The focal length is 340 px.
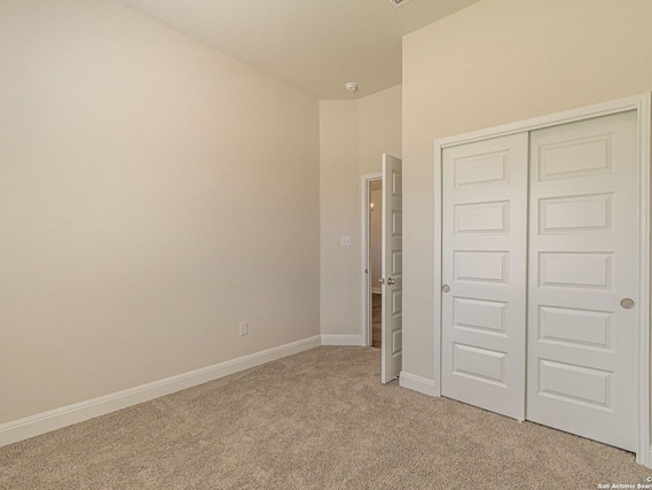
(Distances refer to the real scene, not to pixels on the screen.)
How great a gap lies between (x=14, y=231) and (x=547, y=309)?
11.6ft

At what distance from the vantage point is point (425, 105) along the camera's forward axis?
9.31 feet

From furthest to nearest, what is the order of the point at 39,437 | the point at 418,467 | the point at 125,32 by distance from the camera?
the point at 125,32 > the point at 39,437 > the point at 418,467

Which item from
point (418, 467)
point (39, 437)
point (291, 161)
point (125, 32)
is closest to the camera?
point (418, 467)

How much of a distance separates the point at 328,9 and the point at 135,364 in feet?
10.4

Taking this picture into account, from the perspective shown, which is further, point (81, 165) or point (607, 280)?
point (81, 165)

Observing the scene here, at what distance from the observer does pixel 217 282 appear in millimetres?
3242

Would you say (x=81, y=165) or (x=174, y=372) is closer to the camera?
(x=81, y=165)

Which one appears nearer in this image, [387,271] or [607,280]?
[607,280]

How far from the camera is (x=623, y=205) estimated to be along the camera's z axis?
6.49ft

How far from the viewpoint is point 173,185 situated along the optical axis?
293cm

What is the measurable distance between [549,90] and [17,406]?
403 cm

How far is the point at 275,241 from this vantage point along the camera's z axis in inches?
149

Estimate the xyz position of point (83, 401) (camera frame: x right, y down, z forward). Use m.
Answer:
(-1.74, 1.12, 2.44)

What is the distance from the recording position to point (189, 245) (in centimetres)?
303

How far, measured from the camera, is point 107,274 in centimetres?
255

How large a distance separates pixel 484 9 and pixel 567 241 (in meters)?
1.81

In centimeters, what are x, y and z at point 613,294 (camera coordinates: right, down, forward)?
(174, 30, 202)

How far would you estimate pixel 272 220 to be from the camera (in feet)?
12.3

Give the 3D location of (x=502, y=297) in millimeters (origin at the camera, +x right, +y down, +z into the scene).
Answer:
(1294, 386, 2461)

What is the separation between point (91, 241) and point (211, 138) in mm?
1368

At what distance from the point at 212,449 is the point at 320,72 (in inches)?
138

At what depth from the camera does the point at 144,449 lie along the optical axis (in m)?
2.08
